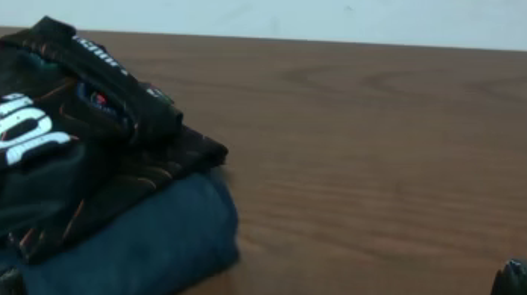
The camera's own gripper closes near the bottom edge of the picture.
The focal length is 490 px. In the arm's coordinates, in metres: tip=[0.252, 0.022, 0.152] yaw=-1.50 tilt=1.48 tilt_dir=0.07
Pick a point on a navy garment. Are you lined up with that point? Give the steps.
Navy garment: pixel (162, 247)
Spot straight below the gripper: below the picture
Gap right in the picture: about -0.050 m
Gap up in the picture: about 0.129 m
Picture right, in the arm's axes = (cos(yaw), sin(yaw)) = (cos(-1.50), sin(-1.50)) = (0.071, -0.997)
Picture up, in the arm's axes = (-sin(yaw), cos(yaw)) = (0.997, 0.071)
Move = gap right * picture right + gap up * picture up = -0.050 * (0.071, -0.997) + 0.129 * (0.997, 0.071) = (0.125, 0.059) m
Goal = tip + move = (0.252, 0.022) + (0.125, 0.059) = (0.377, 0.081) m
Length of the move = sqrt(0.125^2 + 0.059^2) = 0.138 m
Lined up (within 0.02 m)? 0.138 >= 0.02, so no
